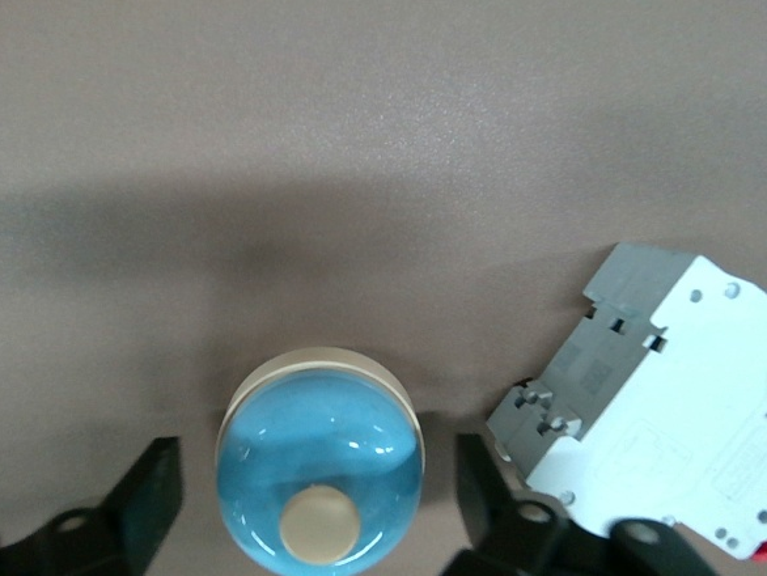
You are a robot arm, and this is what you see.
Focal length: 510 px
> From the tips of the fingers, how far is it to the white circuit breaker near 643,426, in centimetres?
Around 9.4 cm to the white circuit breaker near 643,426.
